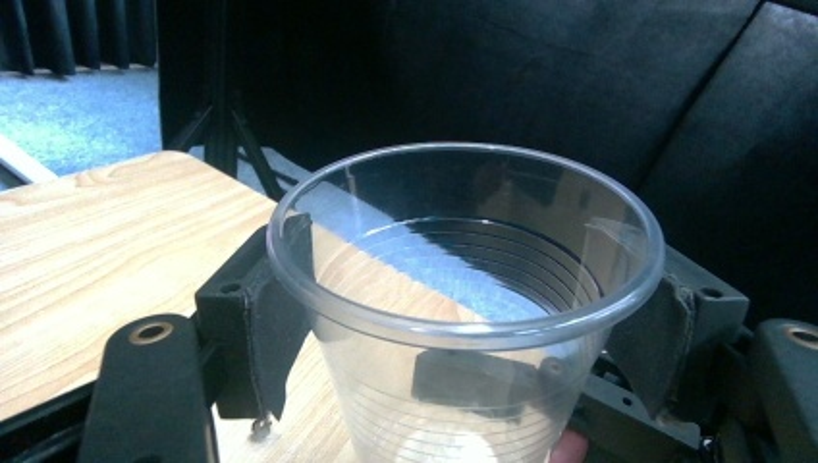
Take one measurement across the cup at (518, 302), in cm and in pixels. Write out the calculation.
Physical size ~ 5.3 cm
Edges: (297, 300), (640, 304)
Size in the image = sqrt((640 - 297)**2 + (304 - 300)**2) = 343 px
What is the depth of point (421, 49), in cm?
110.1
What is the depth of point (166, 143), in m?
1.306
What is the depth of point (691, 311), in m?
0.071
